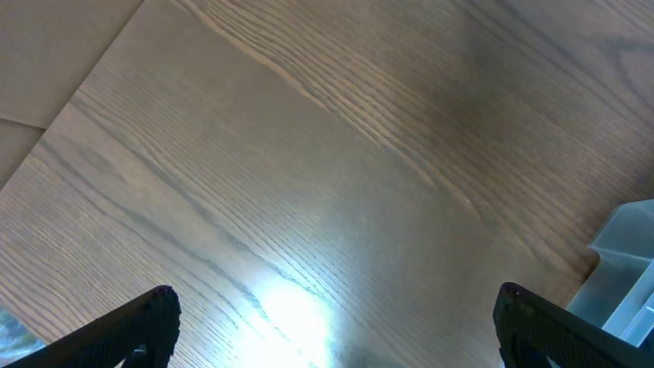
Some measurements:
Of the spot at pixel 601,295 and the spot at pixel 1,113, the spot at pixel 601,295 is lower.
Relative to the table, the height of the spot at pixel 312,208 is 0 mm.
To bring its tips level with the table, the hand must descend 299 mm.
